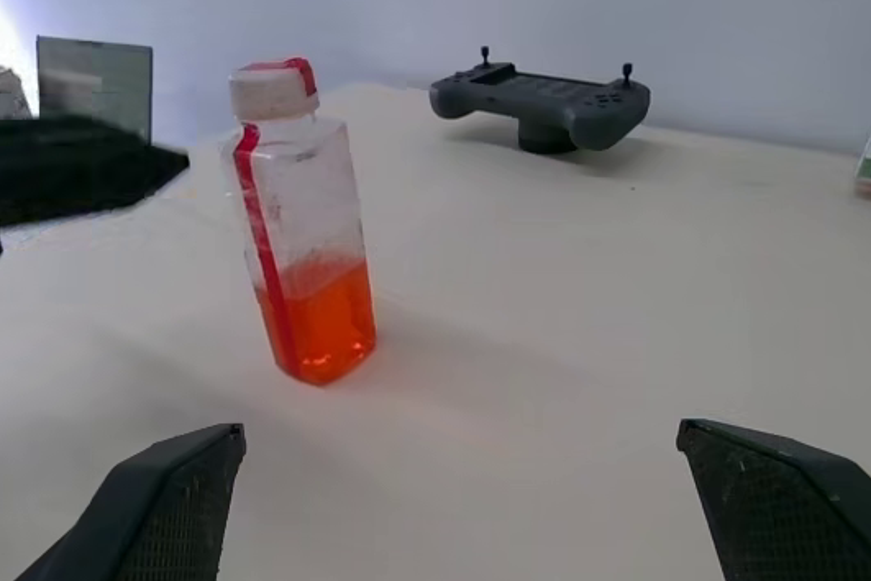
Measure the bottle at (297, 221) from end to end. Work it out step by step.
True size ≈ 16.2 cm
Endpoints: (269, 62), (326, 382)
Size in pixels = √((326 − 269)² + (382 − 62)²) = 325 px
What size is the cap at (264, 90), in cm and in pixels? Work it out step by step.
True size ≈ 3.7 cm
Endpoints: (232, 95), (314, 85)
Size in pixels = √((314 − 232)² + (95 − 85)²) = 83 px
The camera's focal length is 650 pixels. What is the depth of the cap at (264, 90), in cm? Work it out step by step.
Distance from the camera = focal length × true size ÷ size in pixels = 650 × 3.7 ÷ 83 = 29.0 cm
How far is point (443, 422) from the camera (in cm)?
32.9
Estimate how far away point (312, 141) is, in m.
0.30
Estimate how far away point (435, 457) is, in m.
0.31
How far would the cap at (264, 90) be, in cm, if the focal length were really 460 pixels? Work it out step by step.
Distance from the camera = focal length × true size ÷ size in pixels = 460 × 3.7 ÷ 83 = 20.5 cm
